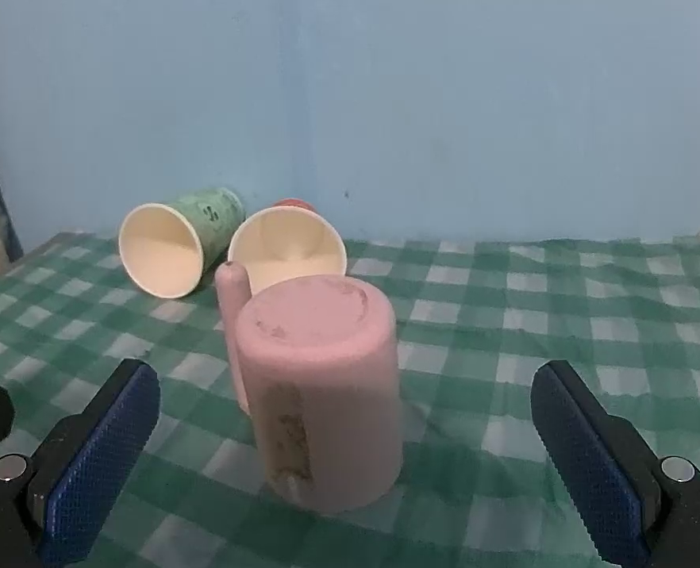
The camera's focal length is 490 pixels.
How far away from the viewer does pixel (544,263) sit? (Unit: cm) It's roughly 42.3 centimetres from the lens.
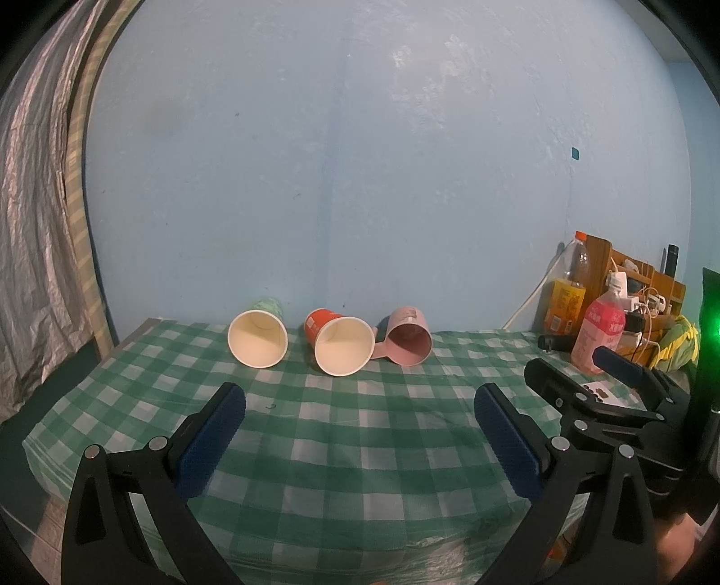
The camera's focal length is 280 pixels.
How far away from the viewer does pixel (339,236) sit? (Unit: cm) It's roughly 47.3 centimetres from the lens.
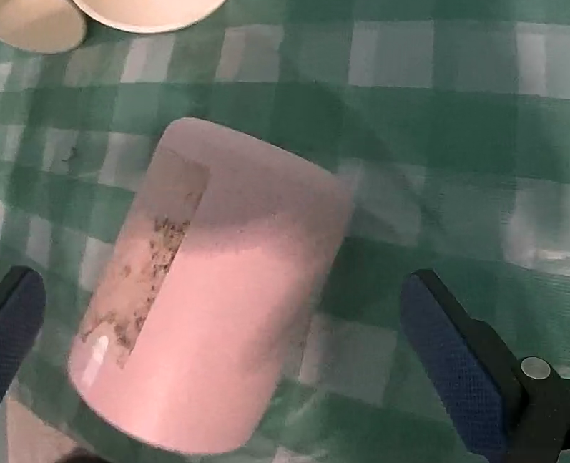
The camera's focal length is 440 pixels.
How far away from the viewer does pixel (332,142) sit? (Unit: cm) It's roughly 17.6 centimetres from the lens.
